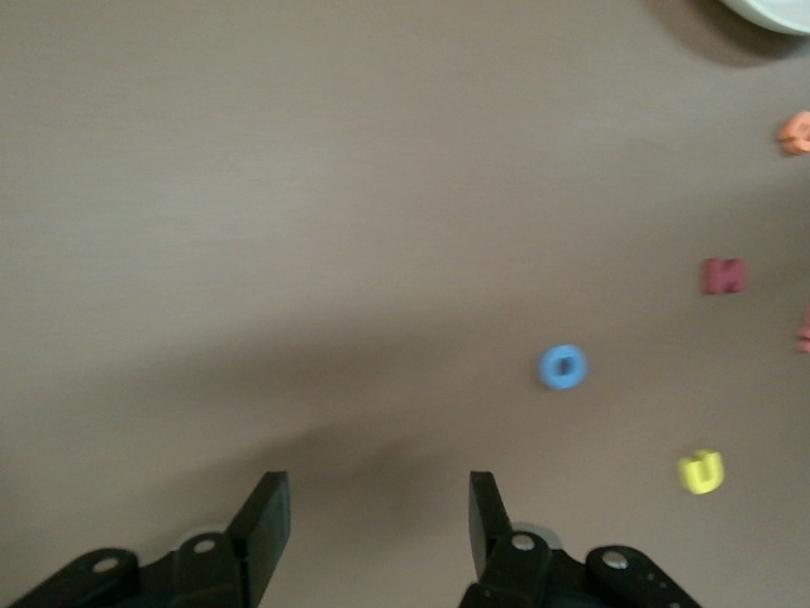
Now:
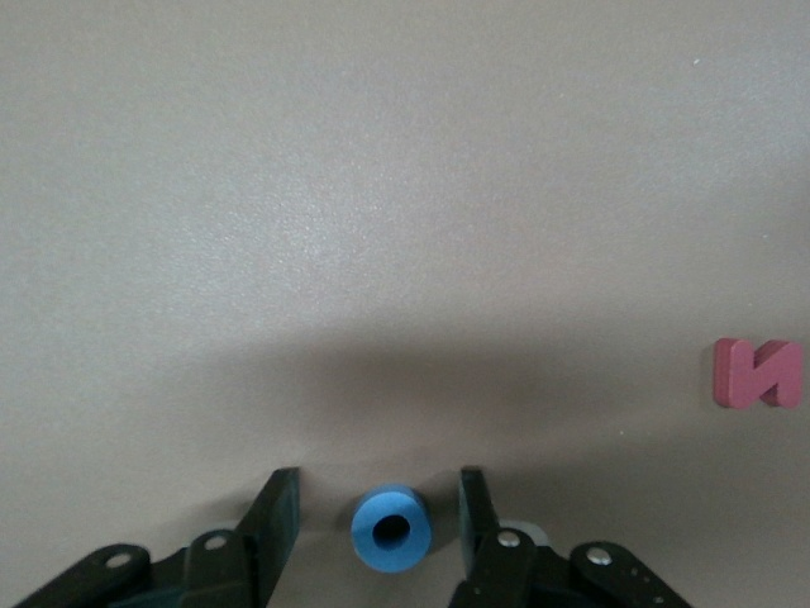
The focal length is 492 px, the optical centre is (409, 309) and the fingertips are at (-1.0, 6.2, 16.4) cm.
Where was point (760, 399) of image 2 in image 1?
[726, 289]
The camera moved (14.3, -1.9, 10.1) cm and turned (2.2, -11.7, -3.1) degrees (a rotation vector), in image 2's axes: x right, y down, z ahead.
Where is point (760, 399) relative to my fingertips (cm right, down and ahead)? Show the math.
Same point in image 1: (726, 289)
Lens distortion: small
Corrected for the turn = (726, 289) rotated by (-2.2, 11.7, 3.1) degrees = (892, 329)
Disparity in x = 892 - 760 = 132 px
Pixels from centre = 892 - 409 = 483 px
Depth = (focal length * move right - pixels from centre * move ahead) / disparity = (492 * 14.3 - 483 * 10.1) / 132 = (7035.6 - 4878.3) / 132 = 2157.3 / 132 = 16.3 cm
Right of the camera = (x - centre x) * depth / focal length = (760 - 409) * 16.3 / 492 = 11.6 cm
Down from the camera = (y - centre y) * depth / focal length = (399 - 309) * 16.3 / 492 = 3.0 cm
From the fingertips = (right, down, depth) - fingertips = (11.6, 3.0, 16.3) - (-1.0, 6.2, 16.4) = (12.6, -3.2, -0.1) cm
Between the fingers? no
